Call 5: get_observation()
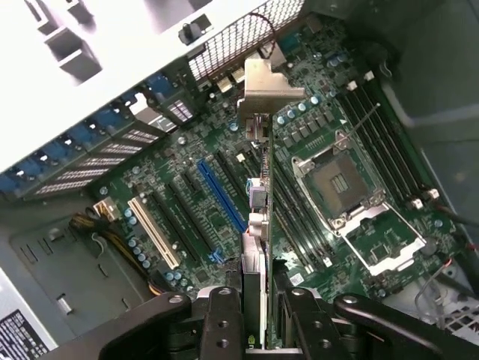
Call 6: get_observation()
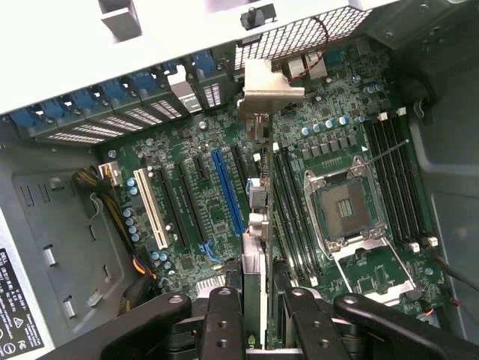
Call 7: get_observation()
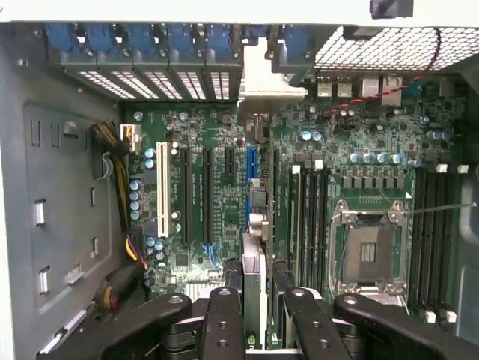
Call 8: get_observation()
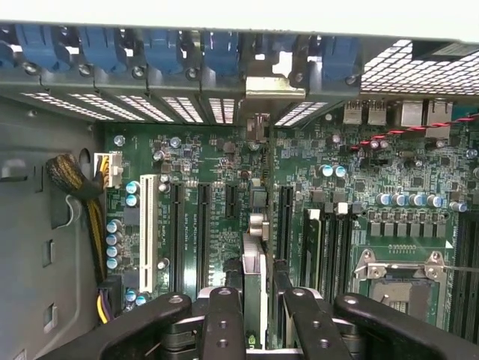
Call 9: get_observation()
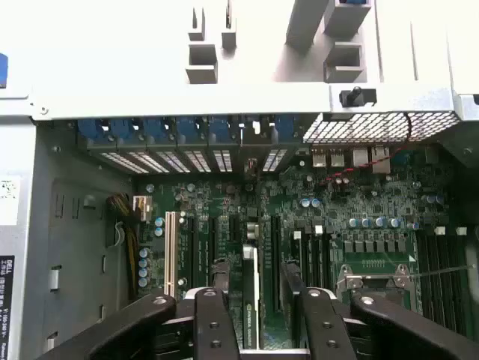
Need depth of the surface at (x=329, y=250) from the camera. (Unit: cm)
28.4 cm
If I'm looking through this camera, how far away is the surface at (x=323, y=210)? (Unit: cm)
29.1 cm
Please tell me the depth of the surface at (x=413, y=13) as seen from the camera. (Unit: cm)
34.8 cm
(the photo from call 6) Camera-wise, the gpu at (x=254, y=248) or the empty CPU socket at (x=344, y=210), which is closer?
the gpu
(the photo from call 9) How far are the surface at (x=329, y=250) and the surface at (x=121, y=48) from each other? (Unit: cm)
32.0 cm
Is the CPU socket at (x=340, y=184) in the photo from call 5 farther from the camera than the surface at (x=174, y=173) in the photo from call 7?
yes
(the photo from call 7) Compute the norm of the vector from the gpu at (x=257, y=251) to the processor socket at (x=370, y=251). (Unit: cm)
18.7 cm
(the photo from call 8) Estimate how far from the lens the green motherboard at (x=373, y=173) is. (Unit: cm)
22.3 cm
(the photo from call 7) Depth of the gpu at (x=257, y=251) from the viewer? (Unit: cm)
14.5 cm
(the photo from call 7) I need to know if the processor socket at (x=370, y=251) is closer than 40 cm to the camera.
yes
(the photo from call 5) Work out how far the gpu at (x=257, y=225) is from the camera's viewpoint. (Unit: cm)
15.2 cm
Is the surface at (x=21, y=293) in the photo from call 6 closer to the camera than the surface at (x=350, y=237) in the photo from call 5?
yes
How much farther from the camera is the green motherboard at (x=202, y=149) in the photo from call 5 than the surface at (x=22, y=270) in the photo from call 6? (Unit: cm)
14.3 cm
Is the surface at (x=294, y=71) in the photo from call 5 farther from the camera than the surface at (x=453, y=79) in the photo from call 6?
yes
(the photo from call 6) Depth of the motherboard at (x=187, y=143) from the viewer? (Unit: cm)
30.8 cm
